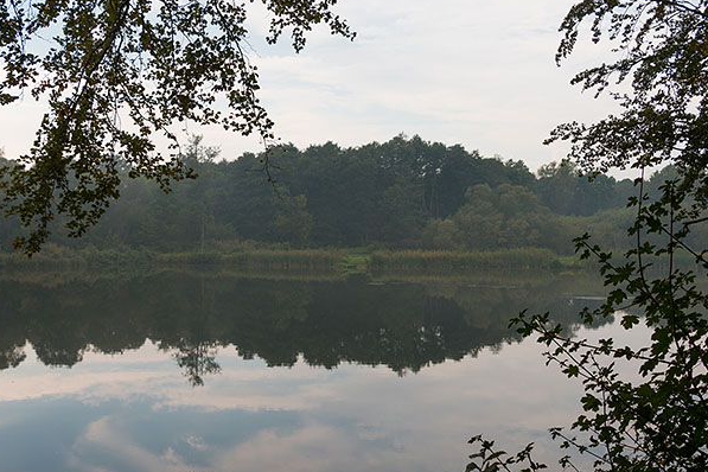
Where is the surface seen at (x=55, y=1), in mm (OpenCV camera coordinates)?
(-1865, -1463, 3574)

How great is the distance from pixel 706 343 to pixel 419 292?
27161 millimetres

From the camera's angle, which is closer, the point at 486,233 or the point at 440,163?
the point at 486,233

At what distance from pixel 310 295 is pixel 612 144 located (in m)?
21.5

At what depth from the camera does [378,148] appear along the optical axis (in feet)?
224

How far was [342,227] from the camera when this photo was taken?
60.6 metres

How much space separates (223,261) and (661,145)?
46.1 m

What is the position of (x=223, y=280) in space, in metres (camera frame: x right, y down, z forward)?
(-8.01, 2.74, 35.64)

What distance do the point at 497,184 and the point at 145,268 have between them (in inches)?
1656

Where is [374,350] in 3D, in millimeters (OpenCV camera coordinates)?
(513, 2976, 15331)

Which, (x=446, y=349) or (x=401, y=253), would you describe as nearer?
(x=446, y=349)

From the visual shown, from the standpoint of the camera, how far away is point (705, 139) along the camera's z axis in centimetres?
594

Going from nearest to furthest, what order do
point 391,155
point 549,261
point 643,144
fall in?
point 643,144 → point 549,261 → point 391,155

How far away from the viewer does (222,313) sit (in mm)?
21673

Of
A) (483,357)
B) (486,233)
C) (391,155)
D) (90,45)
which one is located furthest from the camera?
(391,155)

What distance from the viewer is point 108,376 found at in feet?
39.7

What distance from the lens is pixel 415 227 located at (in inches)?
2366

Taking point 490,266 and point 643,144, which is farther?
point 490,266

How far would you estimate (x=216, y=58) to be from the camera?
414 centimetres

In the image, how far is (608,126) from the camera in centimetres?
697

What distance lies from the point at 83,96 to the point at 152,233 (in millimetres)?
51667

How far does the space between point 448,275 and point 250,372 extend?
92.5 ft

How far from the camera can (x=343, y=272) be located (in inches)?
1683
